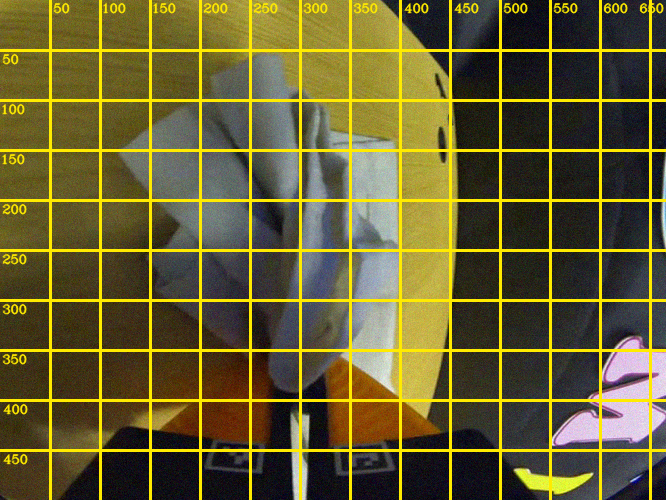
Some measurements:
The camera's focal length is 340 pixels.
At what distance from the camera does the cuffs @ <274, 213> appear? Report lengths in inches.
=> About 4.5 inches.
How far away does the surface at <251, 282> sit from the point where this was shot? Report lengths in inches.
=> About 4.5 inches.
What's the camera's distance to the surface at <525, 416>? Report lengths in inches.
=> About 19.6 inches.
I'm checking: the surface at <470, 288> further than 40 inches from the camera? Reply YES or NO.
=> NO.
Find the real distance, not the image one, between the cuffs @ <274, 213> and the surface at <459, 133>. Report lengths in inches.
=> About 20.3 inches.
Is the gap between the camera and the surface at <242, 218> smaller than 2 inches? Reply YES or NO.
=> NO.
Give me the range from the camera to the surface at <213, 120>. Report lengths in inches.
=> About 3.8 inches.
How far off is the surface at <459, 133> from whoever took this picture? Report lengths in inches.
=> About 20.4 inches.
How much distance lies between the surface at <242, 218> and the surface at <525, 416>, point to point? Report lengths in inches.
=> About 26.9 inches.
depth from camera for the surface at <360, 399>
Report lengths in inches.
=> About 4.1 inches.
